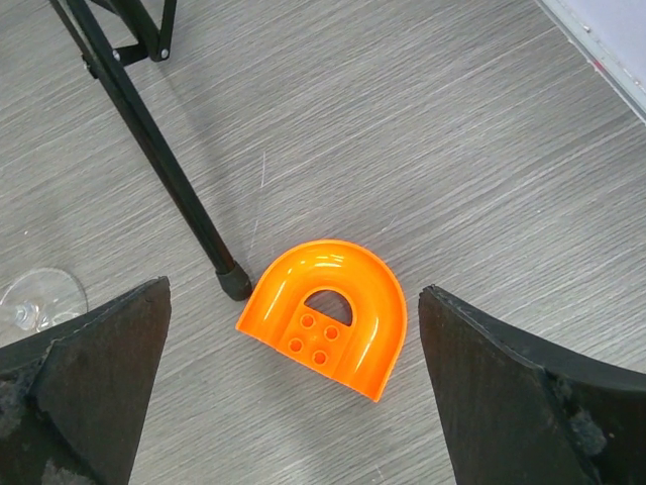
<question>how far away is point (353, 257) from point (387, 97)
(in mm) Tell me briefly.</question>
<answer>approx 128 millimetres</answer>
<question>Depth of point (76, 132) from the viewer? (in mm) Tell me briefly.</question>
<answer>It's 344 millimetres away.</answer>
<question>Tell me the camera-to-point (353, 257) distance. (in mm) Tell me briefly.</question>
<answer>About 273 millimetres from the camera.</answer>
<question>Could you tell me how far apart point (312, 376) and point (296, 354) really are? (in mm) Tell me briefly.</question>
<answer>About 25 millimetres apart.</answer>
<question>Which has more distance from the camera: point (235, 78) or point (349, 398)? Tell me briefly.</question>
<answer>point (235, 78)</answer>
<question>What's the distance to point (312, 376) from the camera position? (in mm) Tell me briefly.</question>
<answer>About 274 millimetres from the camera.</answer>
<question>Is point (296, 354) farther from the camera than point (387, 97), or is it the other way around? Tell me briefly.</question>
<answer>Point (387, 97) is farther.</answer>
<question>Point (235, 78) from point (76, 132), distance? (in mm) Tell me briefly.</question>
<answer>Roughly 139 millimetres in a straight line.</answer>
